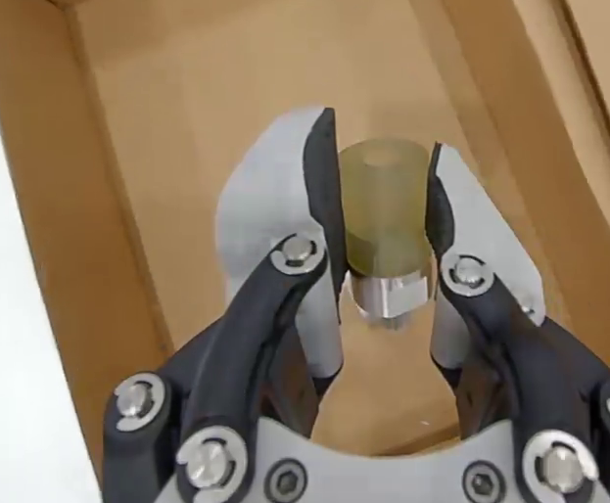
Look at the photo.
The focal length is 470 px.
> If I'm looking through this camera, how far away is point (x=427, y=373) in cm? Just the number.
24.3
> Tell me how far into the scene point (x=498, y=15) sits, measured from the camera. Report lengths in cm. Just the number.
17.5
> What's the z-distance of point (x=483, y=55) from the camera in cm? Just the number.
20.7
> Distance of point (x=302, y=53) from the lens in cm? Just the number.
24.1
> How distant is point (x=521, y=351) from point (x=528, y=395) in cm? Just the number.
0.8
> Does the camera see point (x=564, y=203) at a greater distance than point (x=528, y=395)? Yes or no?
yes
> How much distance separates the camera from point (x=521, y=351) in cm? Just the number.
7.3
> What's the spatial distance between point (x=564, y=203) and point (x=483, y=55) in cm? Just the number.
8.2
